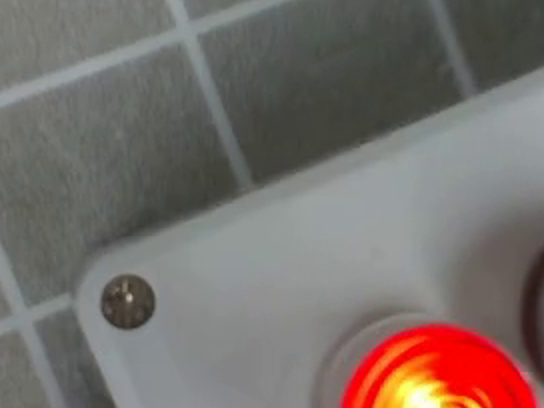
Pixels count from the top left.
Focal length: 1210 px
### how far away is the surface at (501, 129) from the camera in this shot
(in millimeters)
168

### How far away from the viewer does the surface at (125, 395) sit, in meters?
0.158

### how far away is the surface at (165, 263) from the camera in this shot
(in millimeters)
159

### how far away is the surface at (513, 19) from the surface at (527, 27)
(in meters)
0.003

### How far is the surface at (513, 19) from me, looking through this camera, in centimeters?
24.0

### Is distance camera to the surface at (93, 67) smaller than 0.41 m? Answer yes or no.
yes

